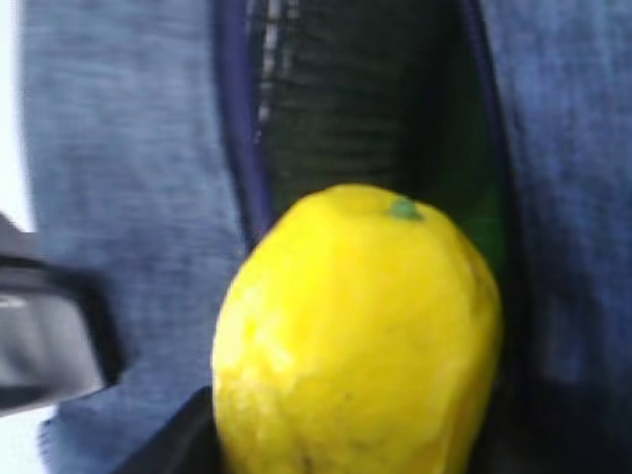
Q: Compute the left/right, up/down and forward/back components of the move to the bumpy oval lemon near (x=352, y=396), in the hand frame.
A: 0.1 cm right; 2.4 cm up; 2.5 cm back
